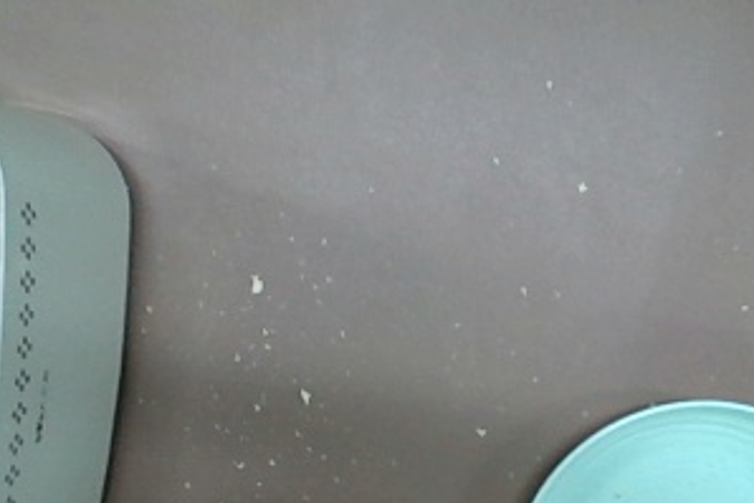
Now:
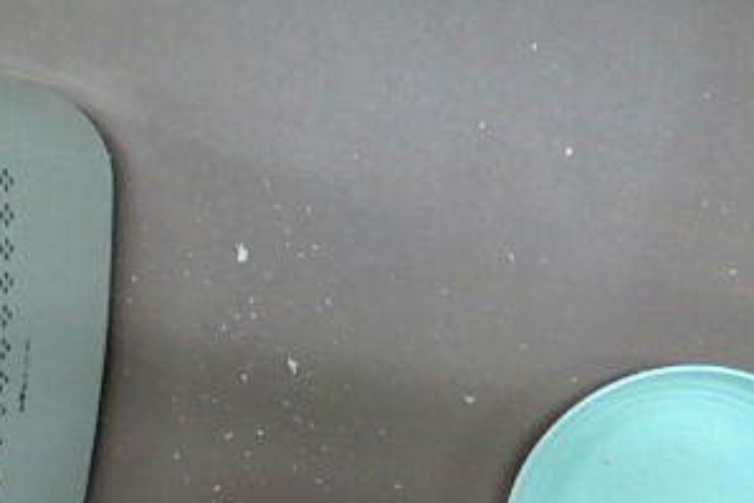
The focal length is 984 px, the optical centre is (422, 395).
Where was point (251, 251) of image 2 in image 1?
[266, 282]
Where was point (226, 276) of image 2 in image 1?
[240, 308]
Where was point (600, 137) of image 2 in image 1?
[614, 174]
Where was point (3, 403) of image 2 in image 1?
[21, 434]
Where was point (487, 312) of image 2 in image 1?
[499, 345]
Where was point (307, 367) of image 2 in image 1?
[320, 398]
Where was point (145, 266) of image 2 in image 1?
[160, 297]
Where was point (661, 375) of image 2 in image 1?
[673, 410]
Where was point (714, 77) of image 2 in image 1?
[727, 115]
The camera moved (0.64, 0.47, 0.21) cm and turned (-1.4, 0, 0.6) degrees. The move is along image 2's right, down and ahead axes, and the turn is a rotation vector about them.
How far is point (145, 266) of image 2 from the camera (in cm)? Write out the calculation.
Match in image 1: (160, 297)
Lens distortion: small
Without the rotation = (160, 297) rotated by (1.4, 0, -0.6) degrees = (158, 275)
Disparity in x = 158 − 145 = 13 px
Pixels from centre = 158 − 422 = -264 px
Depth = (focal length × move right − pixels from centre × move ahead) ÷ disparity = (984 × 0.64 − (-264) × 0.21) ÷ 13 = (629.76 − (-55.44)) ÷ 13 = 685.2 ÷ 13 = 52.7 cm
